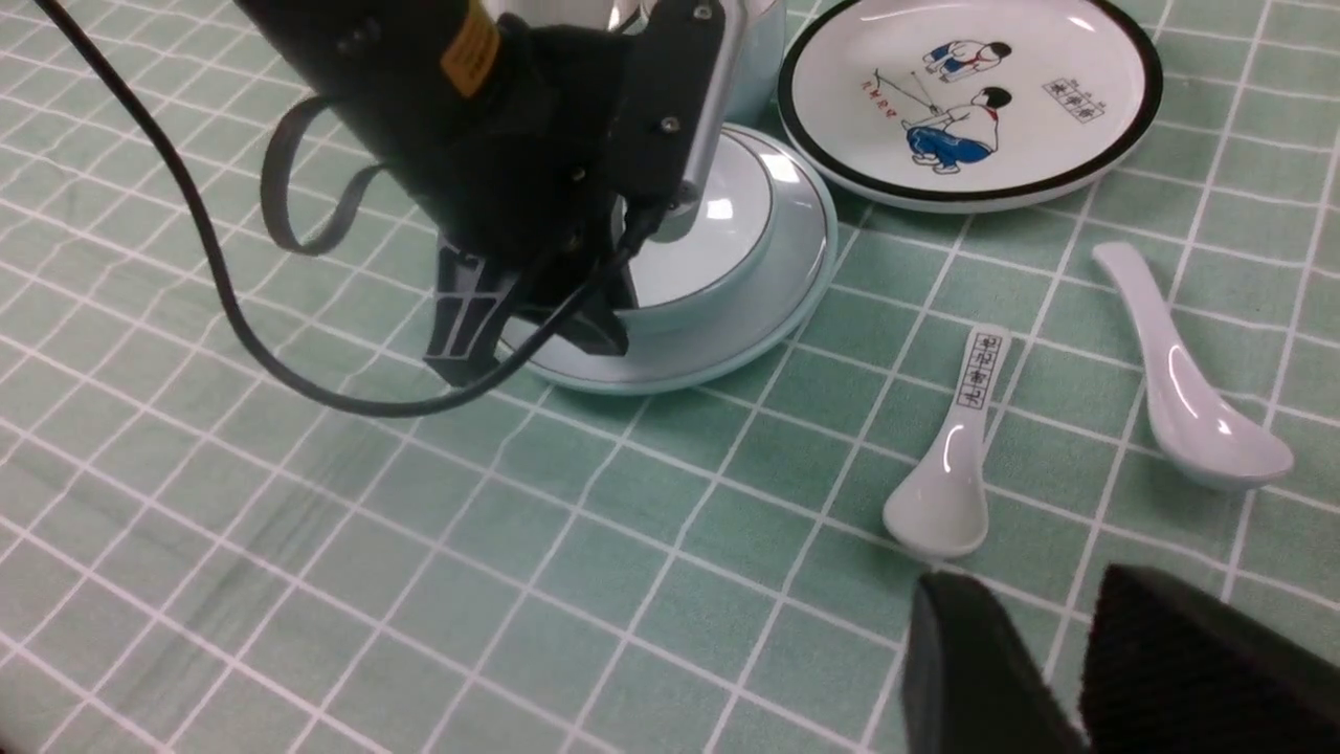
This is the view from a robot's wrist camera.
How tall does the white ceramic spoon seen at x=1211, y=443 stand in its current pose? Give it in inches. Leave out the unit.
1.0
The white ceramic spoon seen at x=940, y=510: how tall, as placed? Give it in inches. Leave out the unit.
0.9
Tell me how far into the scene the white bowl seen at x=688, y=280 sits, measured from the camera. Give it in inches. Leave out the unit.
16.1
